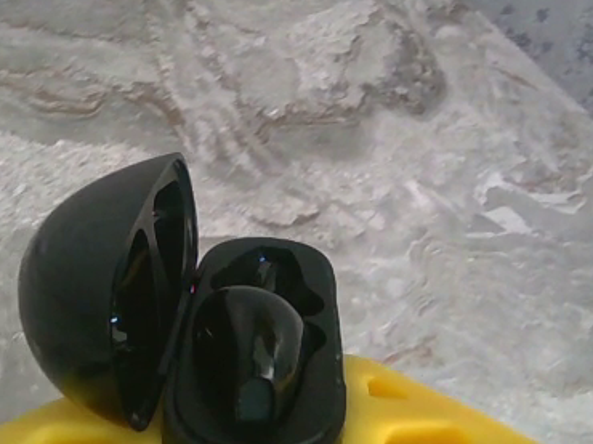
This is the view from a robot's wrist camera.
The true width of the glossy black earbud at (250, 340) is 0.013 meters.
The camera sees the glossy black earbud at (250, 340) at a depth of 0.066 meters.
